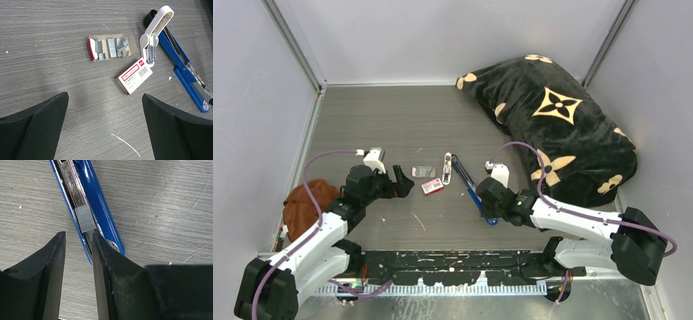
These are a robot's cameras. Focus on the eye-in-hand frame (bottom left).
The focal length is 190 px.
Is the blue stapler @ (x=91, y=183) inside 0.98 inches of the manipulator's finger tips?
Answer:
No
